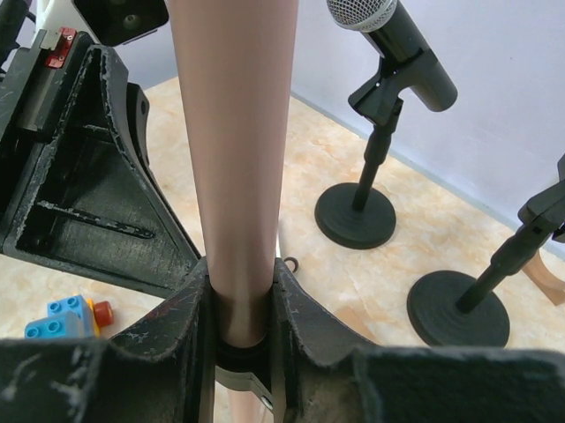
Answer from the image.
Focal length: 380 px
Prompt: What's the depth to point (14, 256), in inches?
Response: About 5.5 in.

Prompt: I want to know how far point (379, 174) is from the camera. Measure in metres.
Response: About 0.601 m.

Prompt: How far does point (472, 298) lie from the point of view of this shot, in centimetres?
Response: About 41.6 cm.

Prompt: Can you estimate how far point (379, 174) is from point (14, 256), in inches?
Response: About 20.9 in.

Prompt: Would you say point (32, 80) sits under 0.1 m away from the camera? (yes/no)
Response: No.

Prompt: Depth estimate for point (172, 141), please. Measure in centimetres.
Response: About 61.7 cm.

